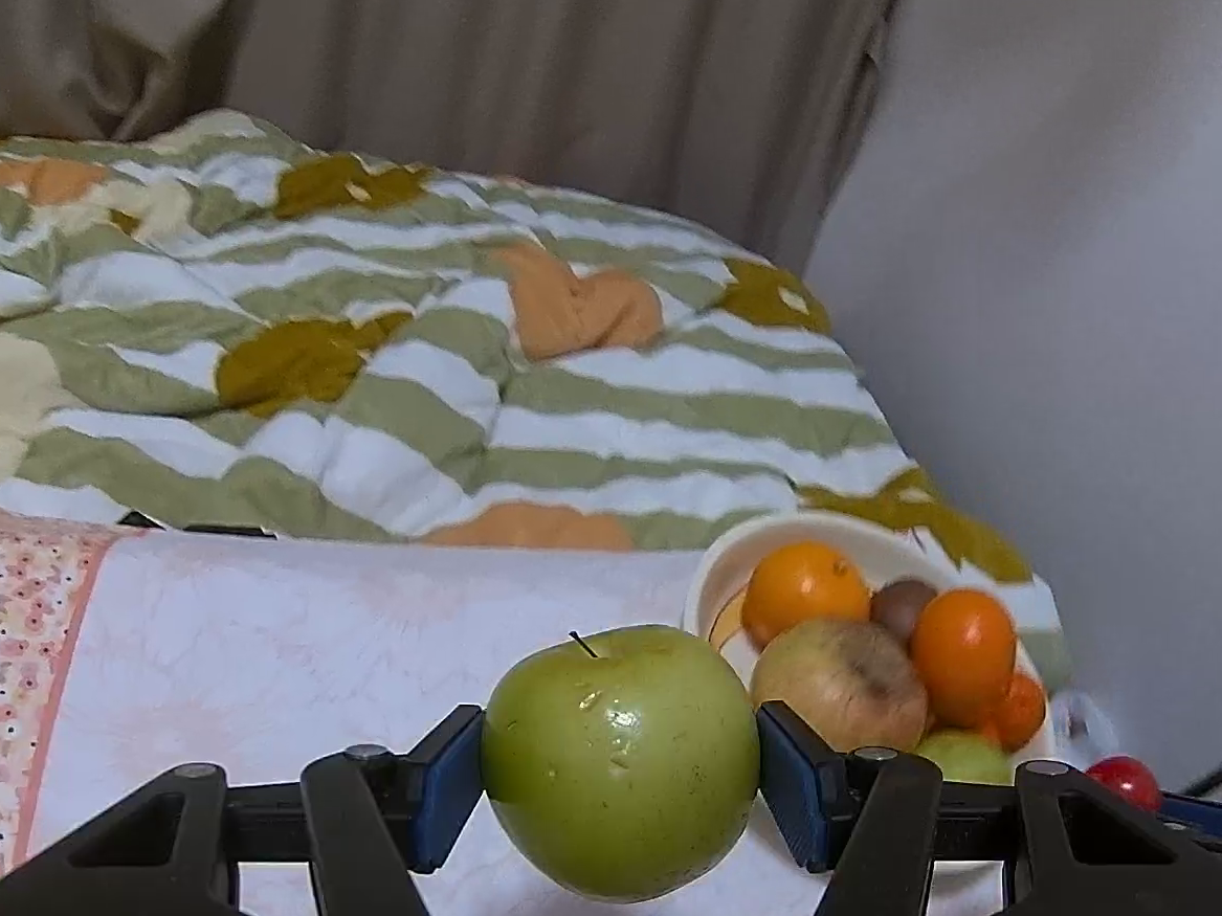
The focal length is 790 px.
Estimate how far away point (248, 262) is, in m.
0.807
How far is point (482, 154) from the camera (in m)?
1.256
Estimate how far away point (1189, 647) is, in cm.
67.1
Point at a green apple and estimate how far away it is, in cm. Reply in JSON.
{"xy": [622, 742], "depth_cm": 12.4}
